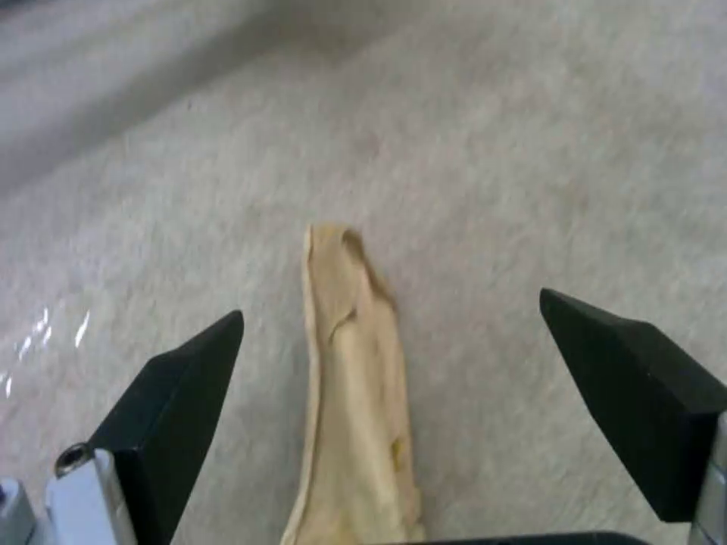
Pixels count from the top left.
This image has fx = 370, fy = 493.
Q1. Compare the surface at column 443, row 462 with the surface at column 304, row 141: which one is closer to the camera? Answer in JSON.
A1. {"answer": "surface at column 443, row 462"}

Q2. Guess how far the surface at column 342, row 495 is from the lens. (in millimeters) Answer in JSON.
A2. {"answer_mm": 164}

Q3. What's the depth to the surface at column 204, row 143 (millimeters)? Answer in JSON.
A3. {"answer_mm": 357}

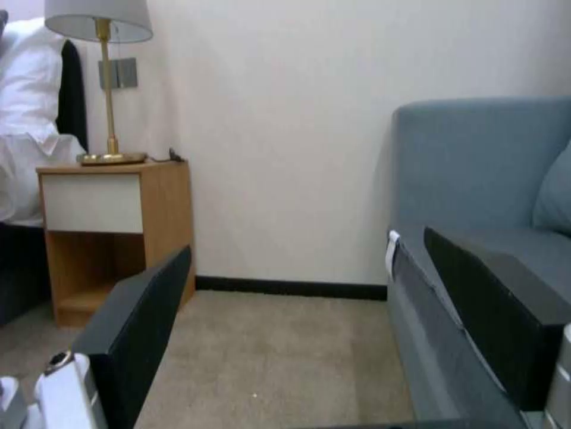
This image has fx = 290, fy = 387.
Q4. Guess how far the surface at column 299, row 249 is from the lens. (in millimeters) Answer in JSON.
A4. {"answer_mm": 1222}

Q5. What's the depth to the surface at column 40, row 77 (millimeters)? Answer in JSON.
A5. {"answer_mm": 1128}

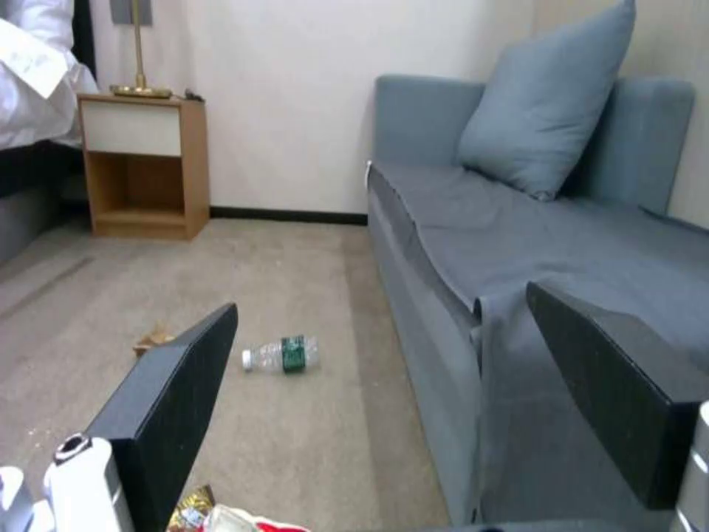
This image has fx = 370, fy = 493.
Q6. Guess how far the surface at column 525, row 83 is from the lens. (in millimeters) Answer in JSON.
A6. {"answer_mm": 1256}

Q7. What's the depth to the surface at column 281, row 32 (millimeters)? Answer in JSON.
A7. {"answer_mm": 1710}

